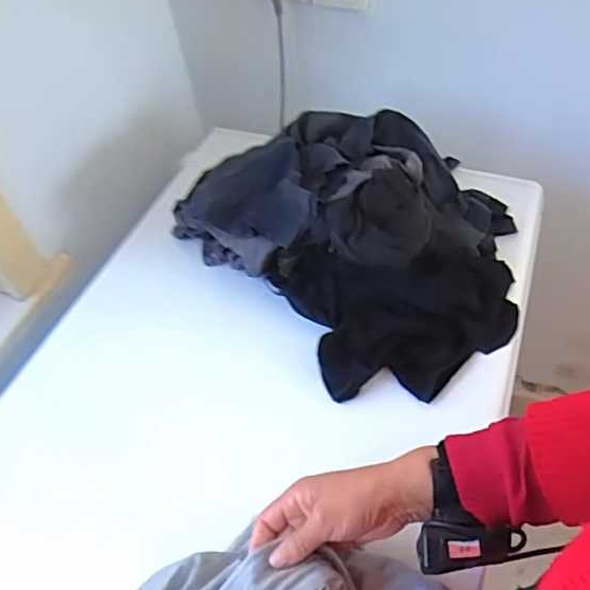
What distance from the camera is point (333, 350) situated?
0.680 meters

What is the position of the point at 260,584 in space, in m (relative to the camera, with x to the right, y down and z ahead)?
(-0.025, 0.227, 0.469)

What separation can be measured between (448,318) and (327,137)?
0.310m

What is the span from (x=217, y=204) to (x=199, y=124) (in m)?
0.618

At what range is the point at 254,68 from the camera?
3.795 feet

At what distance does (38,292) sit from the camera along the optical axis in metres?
0.894

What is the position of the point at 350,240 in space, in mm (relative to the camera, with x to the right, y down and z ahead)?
(64, -60, 657)

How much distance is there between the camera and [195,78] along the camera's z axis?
120.7 cm

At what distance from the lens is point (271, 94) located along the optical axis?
1212 mm

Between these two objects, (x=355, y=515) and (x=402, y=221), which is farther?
(x=402, y=221)

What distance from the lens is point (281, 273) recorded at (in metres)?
0.738

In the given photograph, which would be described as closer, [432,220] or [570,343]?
[432,220]

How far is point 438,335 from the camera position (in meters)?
0.676

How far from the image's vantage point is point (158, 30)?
1140 mm

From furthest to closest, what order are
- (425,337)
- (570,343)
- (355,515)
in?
1. (570,343)
2. (425,337)
3. (355,515)

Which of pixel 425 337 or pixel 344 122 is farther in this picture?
pixel 344 122

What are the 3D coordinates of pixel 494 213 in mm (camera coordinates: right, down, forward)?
(284, -116, 820)

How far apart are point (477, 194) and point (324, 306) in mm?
304

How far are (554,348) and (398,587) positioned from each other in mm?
931

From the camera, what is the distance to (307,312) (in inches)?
28.95

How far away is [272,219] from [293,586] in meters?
0.422

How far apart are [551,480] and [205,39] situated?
3.225 ft

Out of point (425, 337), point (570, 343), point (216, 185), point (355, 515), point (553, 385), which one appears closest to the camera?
point (355, 515)
